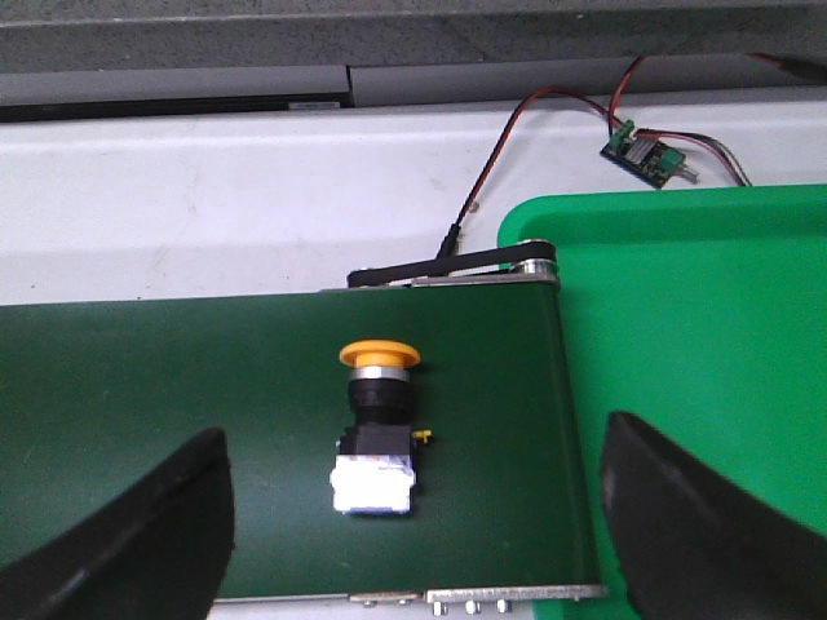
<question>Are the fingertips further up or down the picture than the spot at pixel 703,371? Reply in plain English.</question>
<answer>The fingertips are further down in the picture.</answer>
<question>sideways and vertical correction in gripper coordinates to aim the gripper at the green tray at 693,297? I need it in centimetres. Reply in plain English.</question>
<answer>The in-plane displacement from the gripper axis to the green tray at 693,297 amounts to 17.3 cm right and 7.2 cm down.</answer>
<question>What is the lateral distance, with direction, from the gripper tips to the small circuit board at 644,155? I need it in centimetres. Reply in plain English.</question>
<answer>The horizontal offset in the image from the tool tip to the small circuit board at 644,155 is 15.7 cm right.</answer>
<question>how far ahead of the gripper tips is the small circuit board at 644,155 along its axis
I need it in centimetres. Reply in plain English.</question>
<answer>The along-axis distance from the fingertips to the small circuit board at 644,155 works out to 35.3 cm.</answer>
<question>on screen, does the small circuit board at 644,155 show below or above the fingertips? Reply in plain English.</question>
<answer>In the photo, the small circuit board at 644,155 is above the fingertips.</answer>
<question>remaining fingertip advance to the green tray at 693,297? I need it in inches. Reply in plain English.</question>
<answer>Measured along the approach axis, the fingertips are short of the green tray at 693,297 by 11.0 in.</answer>
